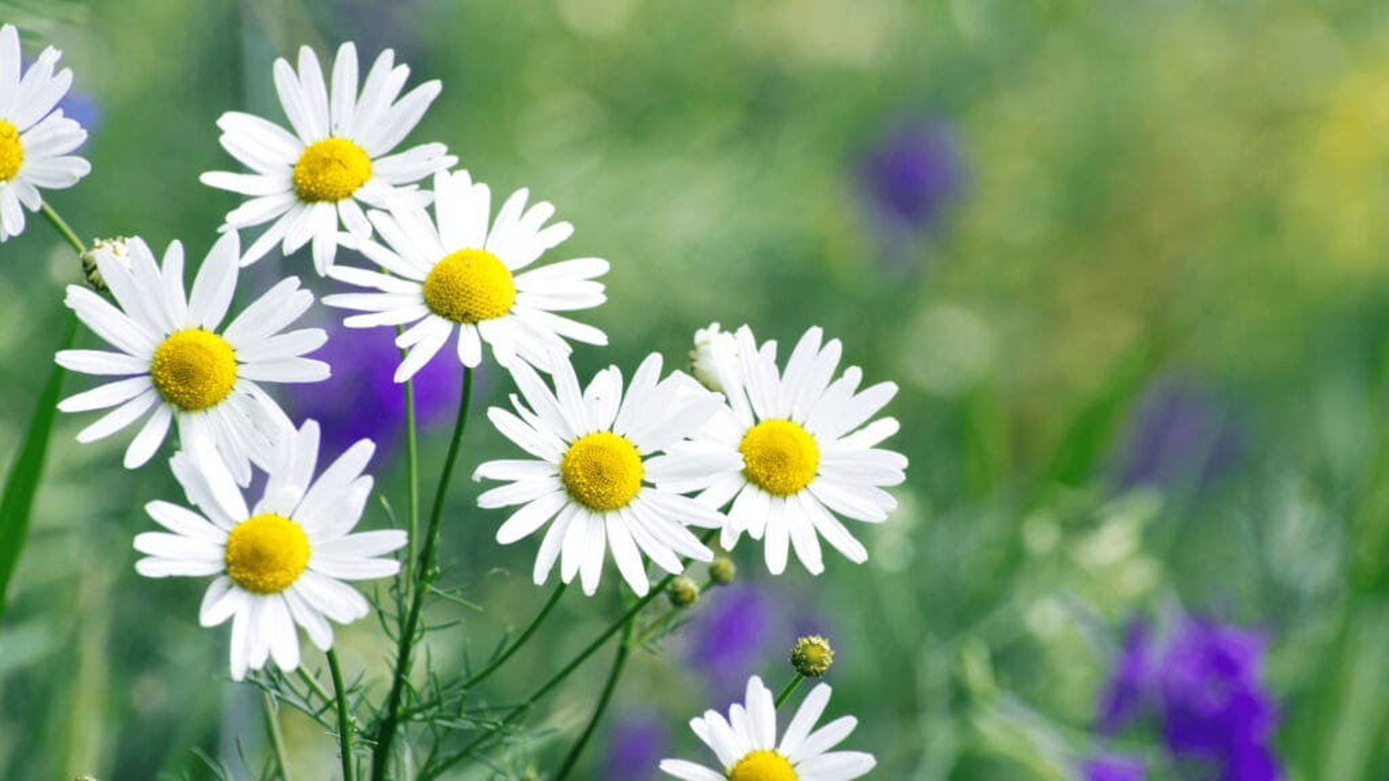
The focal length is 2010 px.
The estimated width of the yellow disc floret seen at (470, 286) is 0.013 m.
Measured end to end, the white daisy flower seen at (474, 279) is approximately 0.039 m.
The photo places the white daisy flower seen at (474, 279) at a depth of 0.289 m.
